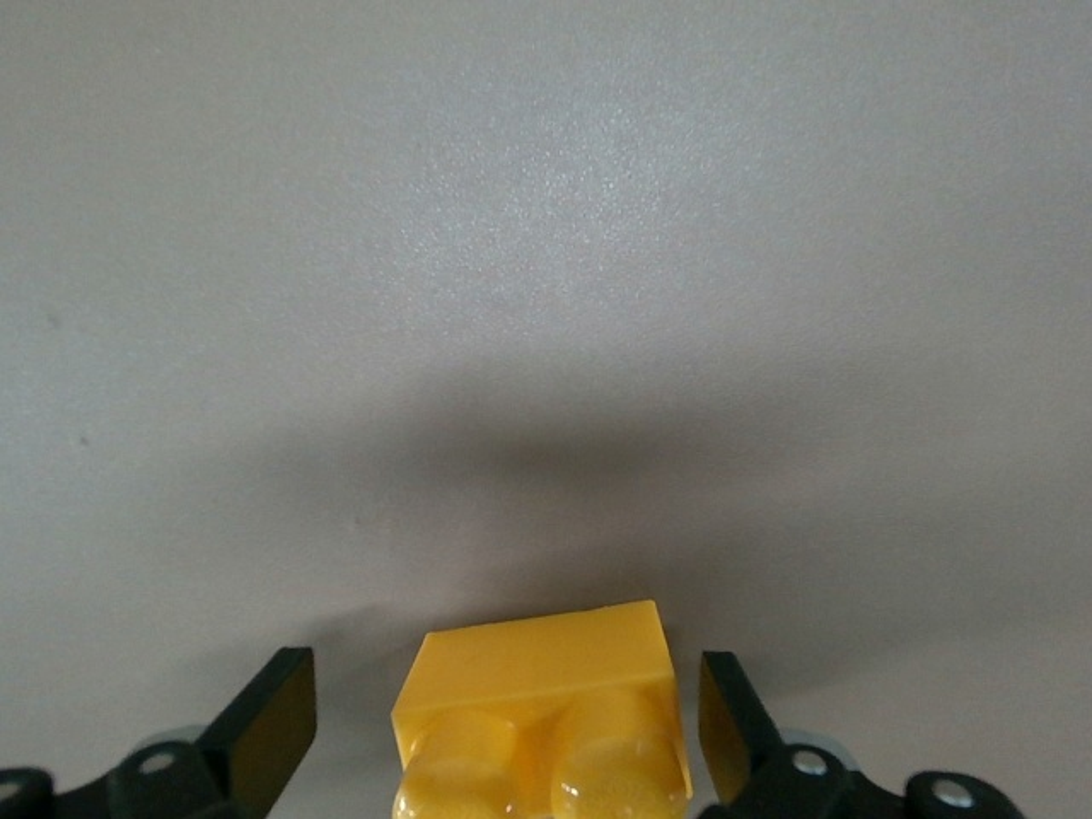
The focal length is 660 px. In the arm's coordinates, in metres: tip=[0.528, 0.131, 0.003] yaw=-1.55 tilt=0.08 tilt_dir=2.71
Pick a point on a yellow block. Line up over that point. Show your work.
Yellow block: pixel (543, 714)
Where the gripper would land: (509, 666)
Error right in the picture ≈ 0.010 m
Error up in the picture ≈ 0.001 m
Picture right, in the arm's axes = (cos(yaw), sin(yaw)) = (cos(-1.55), sin(-1.55)) = (0.021, -1.000)
Picture up, in the arm's axes = (-sin(yaw), cos(yaw)) = (1.000, 0.021)
Move = error right × picture right + error up × picture up = 0.010 × (0.021, -1.000) + 0.001 × (1.000, 0.021) = (0.001, -0.010) m
New position = tip + move = (0.528, 0.131) + (0.001, -0.010) = (0.529, 0.121) m
Distance to move = √(0.001² + (-0.010)²) = 0.010 m
Lined up before moving (within 0.02 m)? 0.010 < 0.02, so yes
